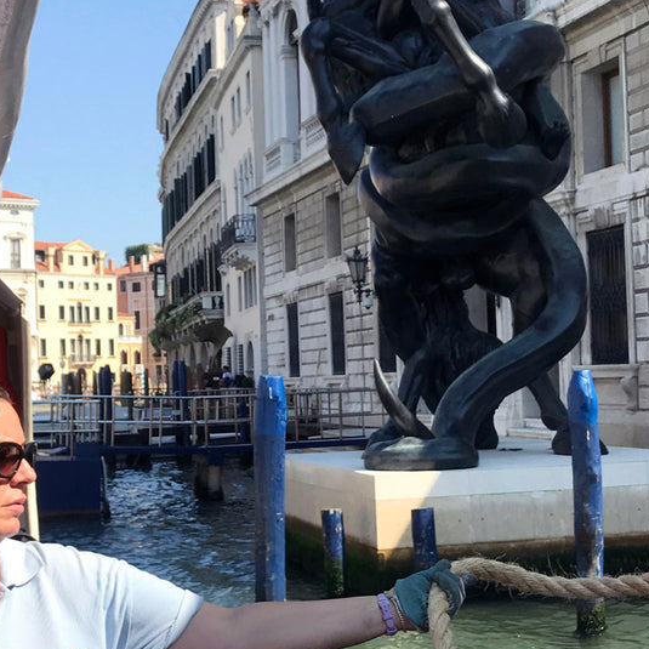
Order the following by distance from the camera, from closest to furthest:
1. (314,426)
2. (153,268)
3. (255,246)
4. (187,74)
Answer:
(314,426) < (255,246) < (187,74) < (153,268)

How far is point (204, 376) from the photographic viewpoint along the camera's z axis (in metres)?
29.9

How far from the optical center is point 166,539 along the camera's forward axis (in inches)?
523

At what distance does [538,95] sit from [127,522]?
8235mm

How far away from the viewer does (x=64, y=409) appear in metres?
16.8

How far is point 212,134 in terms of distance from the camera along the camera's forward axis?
43.2m

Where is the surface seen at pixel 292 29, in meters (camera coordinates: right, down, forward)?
(-0.76, -7.07, 28.21)

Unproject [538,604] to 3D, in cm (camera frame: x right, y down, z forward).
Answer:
(158, 207, 868)

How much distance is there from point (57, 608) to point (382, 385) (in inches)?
289

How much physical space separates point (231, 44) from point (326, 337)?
21.2m

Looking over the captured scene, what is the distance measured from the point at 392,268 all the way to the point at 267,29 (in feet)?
66.9

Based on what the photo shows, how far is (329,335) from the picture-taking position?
25.6 m

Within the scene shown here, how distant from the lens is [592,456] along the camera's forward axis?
7711 millimetres

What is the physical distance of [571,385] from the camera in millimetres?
7951

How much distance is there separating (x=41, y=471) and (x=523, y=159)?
843 centimetres

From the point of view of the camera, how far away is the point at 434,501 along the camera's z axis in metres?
8.41

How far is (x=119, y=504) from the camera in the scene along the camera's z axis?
17.0 metres

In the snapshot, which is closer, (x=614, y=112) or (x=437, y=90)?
(x=437, y=90)

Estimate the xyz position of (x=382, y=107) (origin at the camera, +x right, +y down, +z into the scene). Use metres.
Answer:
(0.44, -1.64, 8.93)

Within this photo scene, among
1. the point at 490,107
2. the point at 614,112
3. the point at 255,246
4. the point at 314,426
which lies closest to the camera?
the point at 490,107

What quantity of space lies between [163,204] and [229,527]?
165 ft

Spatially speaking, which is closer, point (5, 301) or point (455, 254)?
point (5, 301)
